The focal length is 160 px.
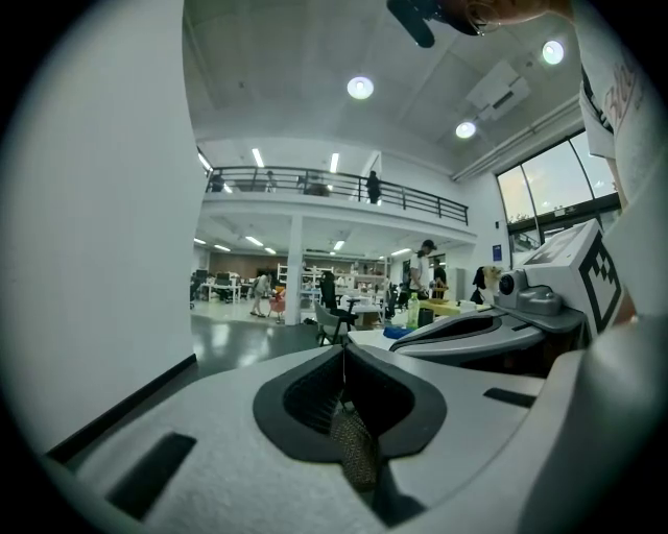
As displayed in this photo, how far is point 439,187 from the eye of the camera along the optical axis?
4361 mm

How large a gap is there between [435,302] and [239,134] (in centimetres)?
623.8

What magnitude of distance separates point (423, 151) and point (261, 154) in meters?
5.74

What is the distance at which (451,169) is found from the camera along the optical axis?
4.31m

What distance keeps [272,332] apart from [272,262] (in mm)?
4281

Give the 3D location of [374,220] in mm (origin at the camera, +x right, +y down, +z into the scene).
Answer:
(823, -1078, 3548)

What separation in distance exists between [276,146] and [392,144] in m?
3.98

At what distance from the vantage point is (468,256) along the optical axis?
439.5 cm

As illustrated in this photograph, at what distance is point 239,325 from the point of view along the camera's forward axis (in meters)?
2.81

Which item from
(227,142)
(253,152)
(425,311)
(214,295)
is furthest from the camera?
(214,295)

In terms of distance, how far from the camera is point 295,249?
3.22 metres

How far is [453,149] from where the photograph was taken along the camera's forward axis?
398.7 centimetres

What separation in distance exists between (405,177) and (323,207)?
2.83 meters

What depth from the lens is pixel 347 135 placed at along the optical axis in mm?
3768

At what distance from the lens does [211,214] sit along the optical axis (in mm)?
2959

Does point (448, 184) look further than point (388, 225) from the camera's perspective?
Yes

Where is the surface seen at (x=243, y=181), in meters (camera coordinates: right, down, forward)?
(-2.422, -2.167, 3.390)

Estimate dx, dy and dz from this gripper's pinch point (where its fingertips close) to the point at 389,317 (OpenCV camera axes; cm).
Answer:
(136.4, 131.9, 392.4)

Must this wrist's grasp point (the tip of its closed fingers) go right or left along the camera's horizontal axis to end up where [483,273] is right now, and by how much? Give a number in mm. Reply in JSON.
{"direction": "right", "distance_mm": 4062}

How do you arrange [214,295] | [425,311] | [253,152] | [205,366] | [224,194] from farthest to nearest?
1. [214,295]
2. [253,152]
3. [224,194]
4. [205,366]
5. [425,311]

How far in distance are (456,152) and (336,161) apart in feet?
14.52

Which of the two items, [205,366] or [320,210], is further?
[320,210]

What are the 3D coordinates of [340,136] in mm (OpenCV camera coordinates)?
(56, -3751, 3765)

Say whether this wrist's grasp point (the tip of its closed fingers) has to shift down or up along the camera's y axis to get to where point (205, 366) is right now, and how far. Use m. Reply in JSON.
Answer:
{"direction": "down", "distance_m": 1.032}

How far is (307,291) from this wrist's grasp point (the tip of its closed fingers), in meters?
3.37

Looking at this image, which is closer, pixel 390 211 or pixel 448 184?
pixel 390 211

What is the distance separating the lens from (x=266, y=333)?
2.59m
